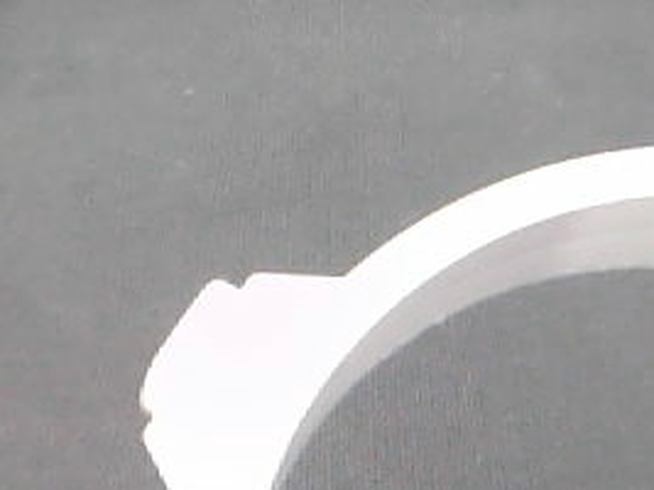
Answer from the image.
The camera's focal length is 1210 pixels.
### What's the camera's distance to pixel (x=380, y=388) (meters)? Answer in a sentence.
Looking through the camera, pixel (x=380, y=388) is about 0.513 m away.

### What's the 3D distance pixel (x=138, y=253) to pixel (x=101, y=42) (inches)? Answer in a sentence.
Pixel (x=101, y=42) lies at a distance from pixel (x=138, y=253) of about 8.7 in.

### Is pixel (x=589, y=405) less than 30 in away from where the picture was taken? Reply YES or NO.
YES

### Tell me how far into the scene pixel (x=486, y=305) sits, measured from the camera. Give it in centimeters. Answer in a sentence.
The distance from the camera to pixel (x=486, y=305) is 54.8 cm.

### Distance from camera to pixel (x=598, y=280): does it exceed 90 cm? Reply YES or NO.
NO

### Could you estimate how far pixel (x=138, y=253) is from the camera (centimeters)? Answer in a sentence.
Pixel (x=138, y=253) sits 59.7 cm from the camera.

